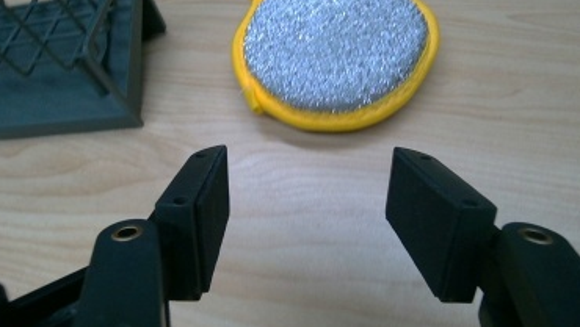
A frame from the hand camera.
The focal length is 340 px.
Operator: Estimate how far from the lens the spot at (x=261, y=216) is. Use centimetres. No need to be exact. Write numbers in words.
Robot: seventeen centimetres
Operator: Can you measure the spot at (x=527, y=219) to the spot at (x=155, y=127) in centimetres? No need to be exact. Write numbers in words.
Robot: twenty centimetres
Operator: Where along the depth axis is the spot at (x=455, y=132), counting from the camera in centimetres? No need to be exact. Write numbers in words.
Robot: eighteen centimetres
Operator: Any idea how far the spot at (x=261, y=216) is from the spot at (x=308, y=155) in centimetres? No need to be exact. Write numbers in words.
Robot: four centimetres
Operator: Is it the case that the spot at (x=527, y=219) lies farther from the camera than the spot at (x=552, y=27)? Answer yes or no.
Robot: no
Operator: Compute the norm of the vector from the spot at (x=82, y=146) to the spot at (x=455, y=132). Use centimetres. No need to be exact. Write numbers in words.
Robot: twenty-two centimetres
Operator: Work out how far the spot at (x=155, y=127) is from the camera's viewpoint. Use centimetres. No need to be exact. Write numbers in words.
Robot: twenty-one centimetres
